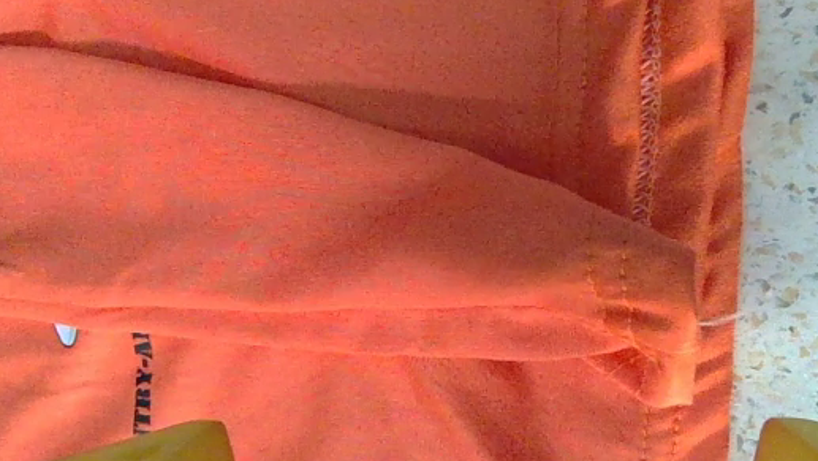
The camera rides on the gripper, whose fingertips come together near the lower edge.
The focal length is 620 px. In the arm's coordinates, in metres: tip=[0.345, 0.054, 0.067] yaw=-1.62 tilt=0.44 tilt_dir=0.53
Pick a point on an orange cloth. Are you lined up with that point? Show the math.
Orange cloth: at (345, 113)
Where the gripper would land: (540, 366)
Gap right in the picture ≈ -0.049 m
Gap up in the picture ≈ 0.056 m
Picture right, in the arm's axes = (cos(yaw), sin(yaw)) = (cos(-1.62), sin(-1.62)) = (-0.049, -0.999)
Picture up, in the arm's axes = (-sin(yaw), cos(yaw)) = (0.999, -0.049)
Move = gap right × picture right + gap up × picture up = -0.049 × (-0.049, -0.999) + 0.056 × (0.999, -0.049) = (0.058, 0.046) m
Target = tip + move = (0.345, 0.054) + (0.058, 0.046) = (0.403, 0.100) m
Distance to move = √(0.058² + 0.046²) = 0.074 m
Lined up (within 0.02 m)? 0.074 ≥ 0.02, so no
